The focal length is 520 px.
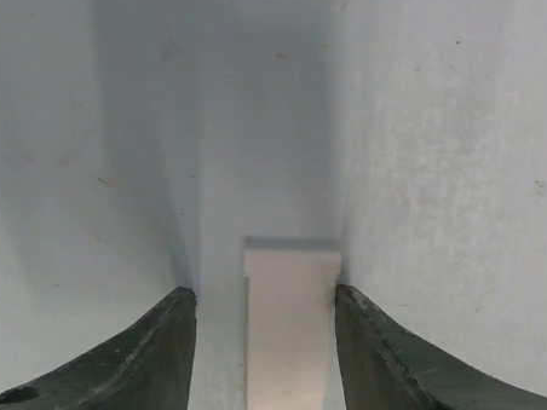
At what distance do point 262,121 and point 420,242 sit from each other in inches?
2.17

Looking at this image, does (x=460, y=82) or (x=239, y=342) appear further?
(x=239, y=342)

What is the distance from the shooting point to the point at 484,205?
5.53 inches

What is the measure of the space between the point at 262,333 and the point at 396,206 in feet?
0.179

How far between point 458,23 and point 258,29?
0.047 m

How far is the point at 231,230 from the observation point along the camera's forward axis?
14.3 cm

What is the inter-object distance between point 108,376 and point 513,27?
0.381 ft

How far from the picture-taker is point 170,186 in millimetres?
138

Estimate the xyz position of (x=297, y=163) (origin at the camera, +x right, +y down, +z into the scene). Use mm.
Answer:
(6, -10, 136)

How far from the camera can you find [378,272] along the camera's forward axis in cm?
14.8

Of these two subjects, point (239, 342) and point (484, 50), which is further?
point (239, 342)

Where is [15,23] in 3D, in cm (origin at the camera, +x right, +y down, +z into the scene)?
(-6.1, -4.3, 12.4)

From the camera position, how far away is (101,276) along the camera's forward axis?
147 millimetres

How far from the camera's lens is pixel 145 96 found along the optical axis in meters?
0.130

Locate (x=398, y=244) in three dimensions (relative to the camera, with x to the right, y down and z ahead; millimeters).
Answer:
(35, 11, 145)

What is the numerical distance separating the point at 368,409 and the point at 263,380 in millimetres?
66

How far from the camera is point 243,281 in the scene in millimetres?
148

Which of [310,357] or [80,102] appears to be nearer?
[80,102]

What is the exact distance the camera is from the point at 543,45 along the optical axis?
0.126 m

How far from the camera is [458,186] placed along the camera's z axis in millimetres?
139
